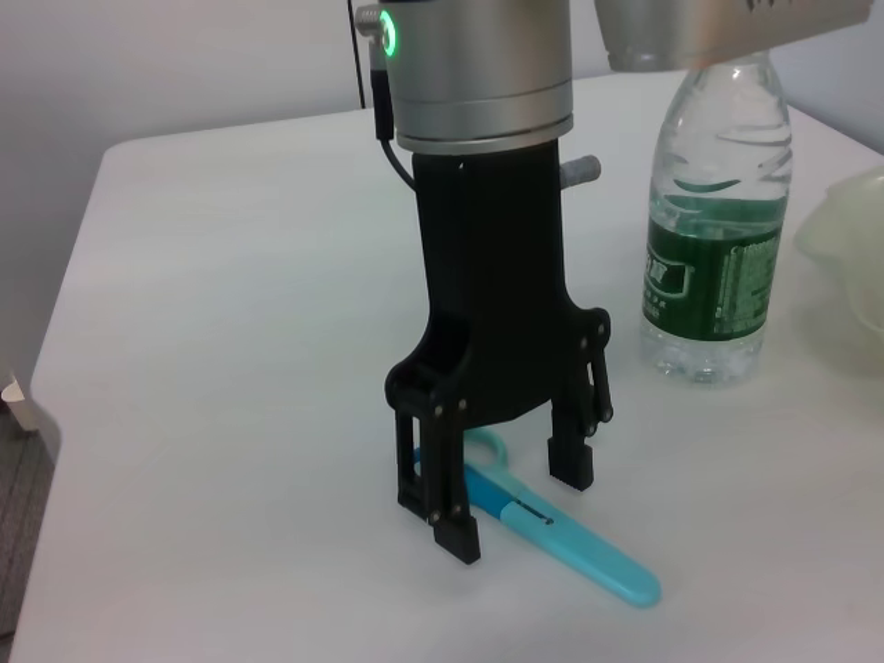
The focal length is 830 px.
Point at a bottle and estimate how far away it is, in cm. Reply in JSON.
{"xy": [723, 162], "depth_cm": 35.5}
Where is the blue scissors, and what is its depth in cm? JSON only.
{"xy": [499, 493], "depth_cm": 34.9}
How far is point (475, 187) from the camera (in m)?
0.259
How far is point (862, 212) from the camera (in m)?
0.465
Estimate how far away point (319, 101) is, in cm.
81.5
